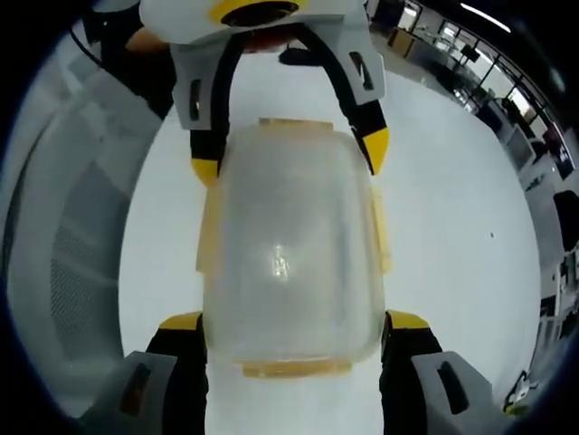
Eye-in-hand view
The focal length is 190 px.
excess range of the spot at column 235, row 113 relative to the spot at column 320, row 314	12.8cm
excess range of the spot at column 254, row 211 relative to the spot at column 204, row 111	3.5cm
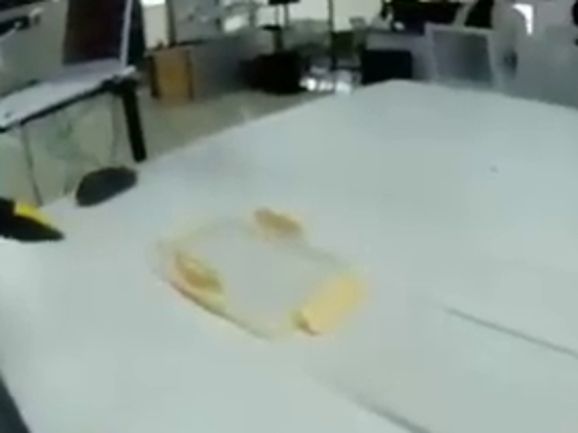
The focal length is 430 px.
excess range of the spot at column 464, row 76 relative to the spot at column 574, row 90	97.4cm
